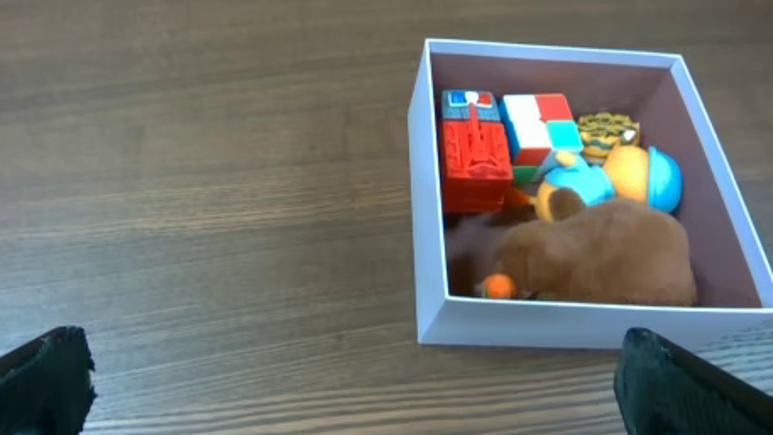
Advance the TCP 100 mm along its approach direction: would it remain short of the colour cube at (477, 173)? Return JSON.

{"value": true}

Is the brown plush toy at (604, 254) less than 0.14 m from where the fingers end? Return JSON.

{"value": false}

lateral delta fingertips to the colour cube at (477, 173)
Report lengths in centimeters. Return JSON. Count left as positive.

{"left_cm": -8.0}

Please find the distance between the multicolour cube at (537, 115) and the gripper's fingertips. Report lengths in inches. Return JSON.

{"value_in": 13.7}

